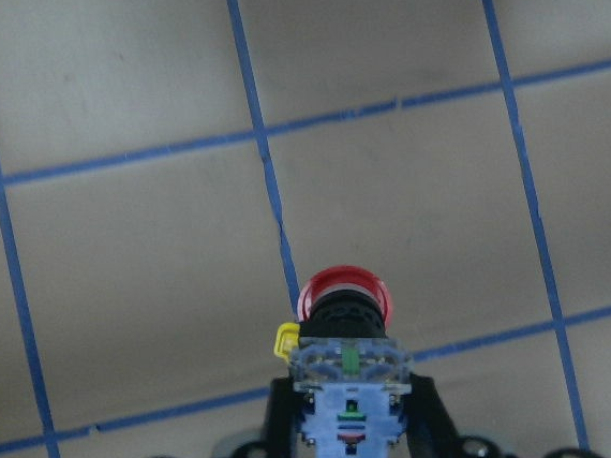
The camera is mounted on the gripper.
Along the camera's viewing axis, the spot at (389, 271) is 46.2 cm out.
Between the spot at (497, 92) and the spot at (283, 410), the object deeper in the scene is the spot at (497, 92).
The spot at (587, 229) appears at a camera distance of 47.1 cm.
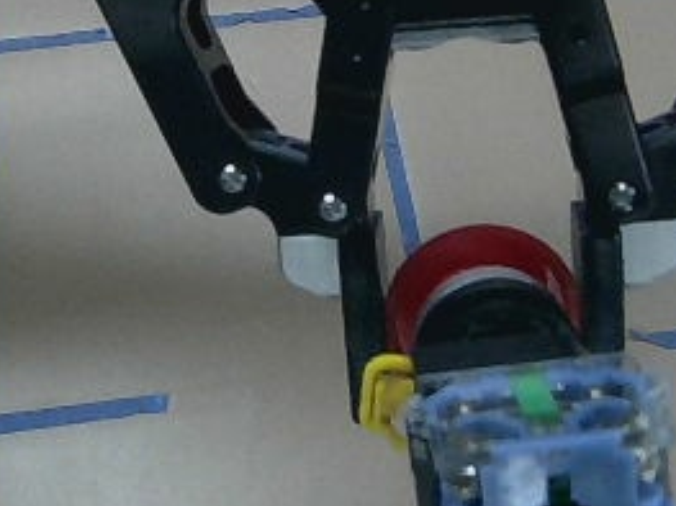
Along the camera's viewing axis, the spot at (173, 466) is 59.2 cm out.
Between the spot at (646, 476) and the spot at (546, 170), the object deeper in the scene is the spot at (546, 170).
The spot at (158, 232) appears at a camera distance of 65.2 cm.
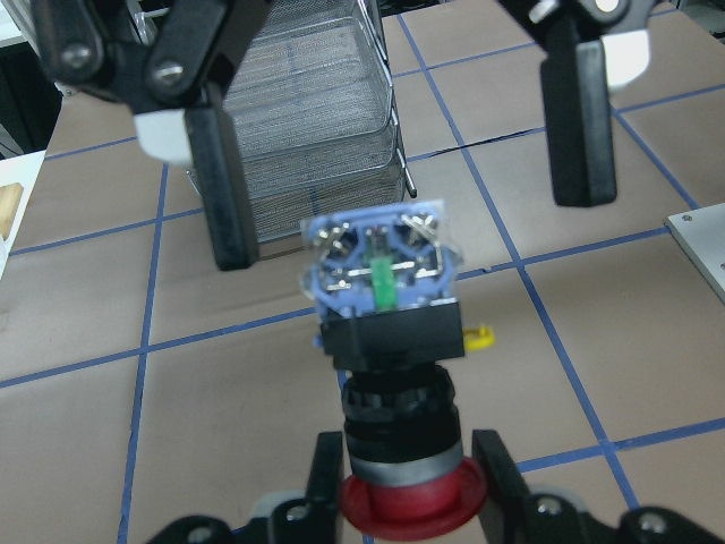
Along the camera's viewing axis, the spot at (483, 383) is 56.0 cm out.
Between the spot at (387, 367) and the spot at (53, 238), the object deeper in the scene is the spot at (53, 238).
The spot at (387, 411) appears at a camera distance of 12.4 cm.
